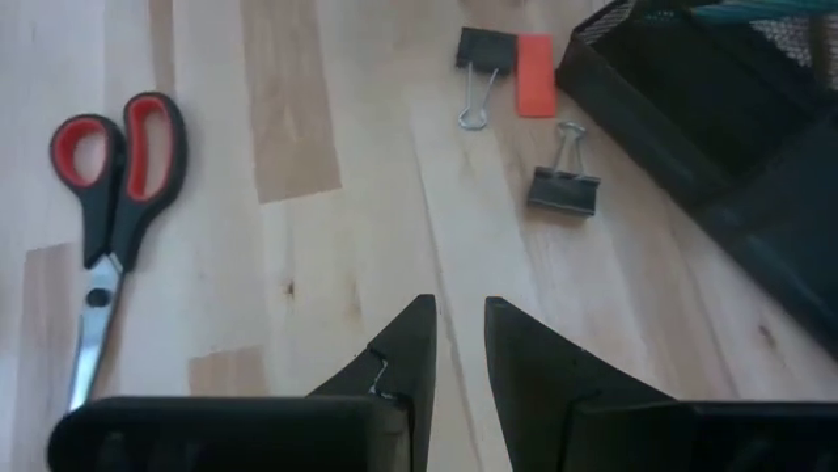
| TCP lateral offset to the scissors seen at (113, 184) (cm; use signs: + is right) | -18 |
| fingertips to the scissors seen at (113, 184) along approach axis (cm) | 13 |
